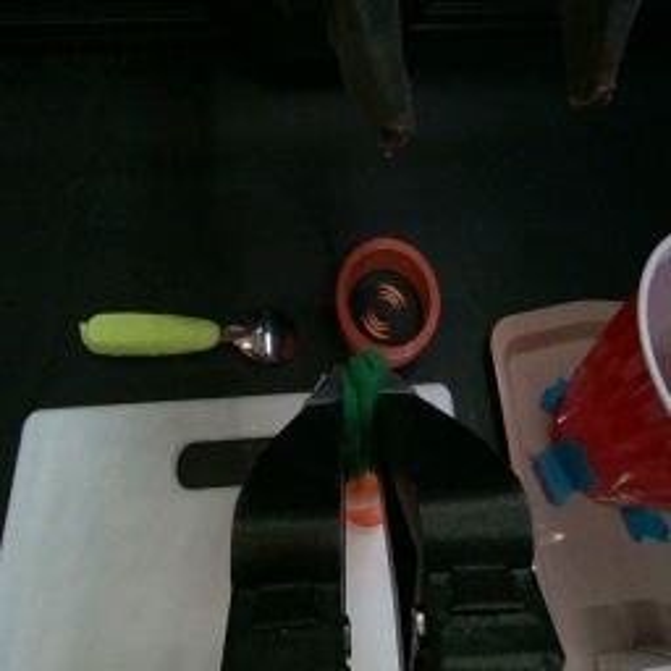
1. Let me know whether the brown bowl at pixel 389,289 is farther from the camera than 0.4 meters. Write 1 for yes and 0 for no.
0
2. Check if pixel 300,100 is closer to camera than the yellow-green handle at pixel 145,336. Write 1 for yes and 0 for no.
0
3. What depth would a depth sensor at the camera report for pixel 355,184, in m?
around 0.332 meters
4. Guess how far pixel 77,480 is from the lens. [m]
around 0.249 meters
